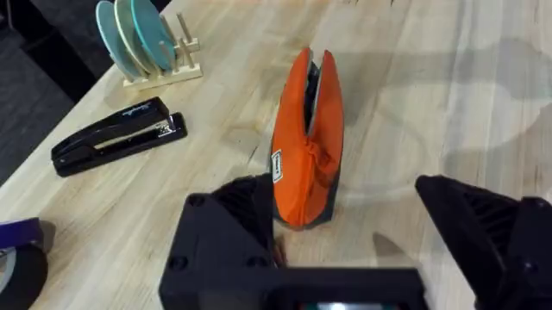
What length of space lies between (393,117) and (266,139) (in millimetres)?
179

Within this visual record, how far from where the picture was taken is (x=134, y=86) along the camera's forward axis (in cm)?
50.6

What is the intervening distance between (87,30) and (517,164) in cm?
239.3

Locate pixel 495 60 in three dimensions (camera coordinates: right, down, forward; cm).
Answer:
(33.3, -14.6, 47.1)

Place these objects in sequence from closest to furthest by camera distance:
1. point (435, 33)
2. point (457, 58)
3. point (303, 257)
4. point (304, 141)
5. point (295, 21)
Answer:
point (304, 141) → point (303, 257) → point (457, 58) → point (435, 33) → point (295, 21)

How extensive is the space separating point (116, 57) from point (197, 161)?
0.623 feet

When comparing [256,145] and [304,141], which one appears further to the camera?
[256,145]

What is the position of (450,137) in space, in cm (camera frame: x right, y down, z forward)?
(23.1, -2.7, 40.9)

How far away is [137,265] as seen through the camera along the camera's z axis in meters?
0.364

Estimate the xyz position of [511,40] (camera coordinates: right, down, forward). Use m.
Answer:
(0.372, -0.185, 0.490)

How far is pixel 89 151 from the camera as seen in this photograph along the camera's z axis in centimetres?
42.4

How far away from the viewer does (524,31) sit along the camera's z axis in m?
0.496

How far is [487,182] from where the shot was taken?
372 mm

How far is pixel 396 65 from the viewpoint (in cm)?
48.5

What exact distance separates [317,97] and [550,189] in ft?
0.951

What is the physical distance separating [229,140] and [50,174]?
259mm

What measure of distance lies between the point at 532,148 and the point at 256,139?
349 millimetres

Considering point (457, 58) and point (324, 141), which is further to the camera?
point (457, 58)

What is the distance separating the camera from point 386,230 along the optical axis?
1.165 feet

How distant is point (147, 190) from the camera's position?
0.415 m

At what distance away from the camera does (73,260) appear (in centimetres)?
37.5

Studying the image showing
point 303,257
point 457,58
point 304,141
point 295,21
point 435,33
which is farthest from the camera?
point 295,21
